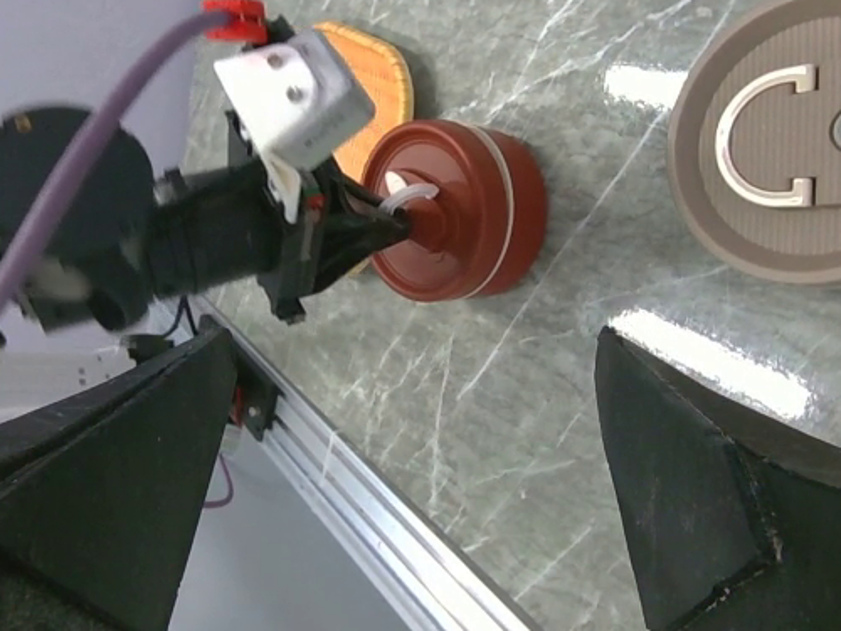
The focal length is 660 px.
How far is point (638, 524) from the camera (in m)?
0.116
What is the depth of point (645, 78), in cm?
37.3
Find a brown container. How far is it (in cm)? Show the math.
Pixel: (480, 233)
Endpoints: (447, 121), (467, 296)
Span in the image = √((467 − 447)² + (296 − 121)²) = 176 px
Actual span ≈ 10.7 cm
Depth = focal length × actual span ÷ span in the image = 660 × 10.7 ÷ 176 = 40.1 cm
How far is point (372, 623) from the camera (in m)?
0.568
